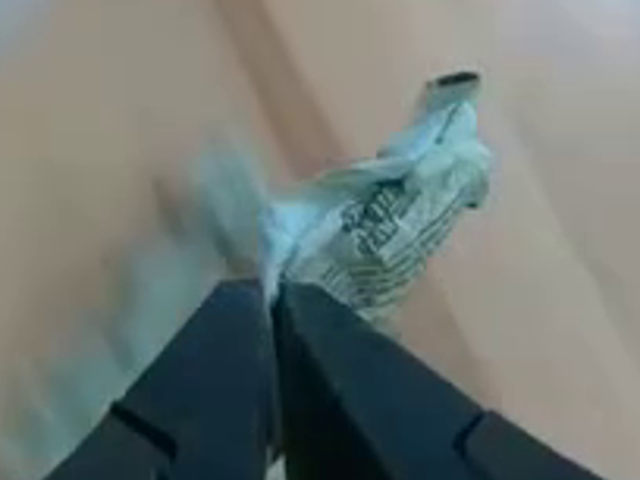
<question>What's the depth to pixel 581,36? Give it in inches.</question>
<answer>around 9.9 inches</answer>
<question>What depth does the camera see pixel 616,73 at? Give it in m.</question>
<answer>around 0.249 meters</answer>
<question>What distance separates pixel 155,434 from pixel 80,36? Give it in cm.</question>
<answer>around 15.5 centimeters</answer>
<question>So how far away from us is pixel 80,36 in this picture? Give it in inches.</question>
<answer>around 8.3 inches</answer>
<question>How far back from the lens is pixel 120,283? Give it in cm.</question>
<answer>around 18.7 centimeters</answer>
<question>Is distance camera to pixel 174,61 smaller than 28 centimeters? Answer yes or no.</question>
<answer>yes</answer>
